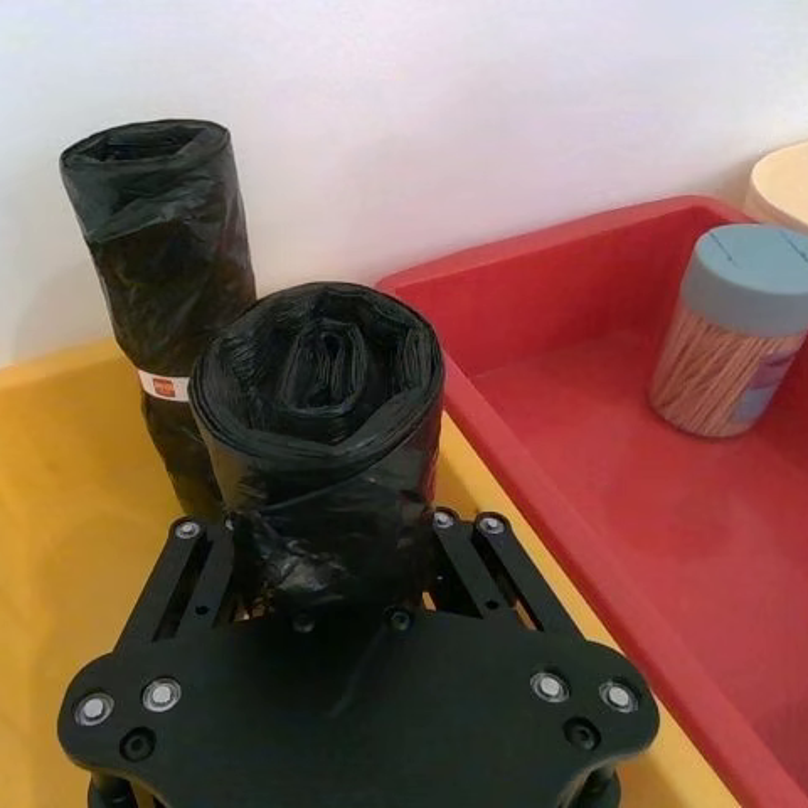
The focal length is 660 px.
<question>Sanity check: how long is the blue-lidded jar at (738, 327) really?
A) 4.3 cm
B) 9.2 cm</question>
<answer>B</answer>
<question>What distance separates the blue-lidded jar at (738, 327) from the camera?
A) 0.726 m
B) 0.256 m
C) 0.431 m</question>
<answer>B</answer>
